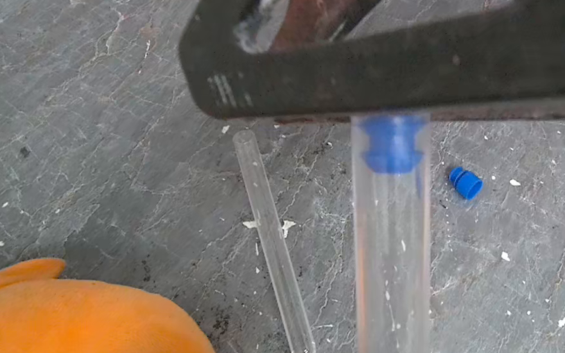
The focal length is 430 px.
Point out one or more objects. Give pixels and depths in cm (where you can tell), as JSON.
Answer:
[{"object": "clear test tube", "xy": [392, 277]}, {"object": "empty tube", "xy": [273, 244], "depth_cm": 28.4}, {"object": "loose stopper", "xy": [466, 183], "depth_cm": 26.4}]

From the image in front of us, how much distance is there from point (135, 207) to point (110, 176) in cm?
3.3

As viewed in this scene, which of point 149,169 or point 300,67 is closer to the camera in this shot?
point 300,67

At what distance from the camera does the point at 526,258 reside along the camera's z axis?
24.5 cm

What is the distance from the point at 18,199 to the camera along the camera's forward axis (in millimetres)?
352

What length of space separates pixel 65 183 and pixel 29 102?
83mm

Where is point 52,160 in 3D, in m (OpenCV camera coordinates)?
(-0.156, -0.011, 0.361)

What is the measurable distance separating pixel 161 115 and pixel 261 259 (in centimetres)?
13.9

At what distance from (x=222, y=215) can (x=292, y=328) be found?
90 mm

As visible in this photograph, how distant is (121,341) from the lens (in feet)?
0.79

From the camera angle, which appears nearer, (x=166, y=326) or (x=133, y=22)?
(x=166, y=326)

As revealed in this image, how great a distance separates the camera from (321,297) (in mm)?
269

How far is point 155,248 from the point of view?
311 millimetres

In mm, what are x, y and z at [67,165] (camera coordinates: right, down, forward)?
(-144, -8, 356)

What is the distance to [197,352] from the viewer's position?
0.25 metres

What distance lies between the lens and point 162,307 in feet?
0.84

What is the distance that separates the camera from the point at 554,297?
23.1cm

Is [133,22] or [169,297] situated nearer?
[169,297]
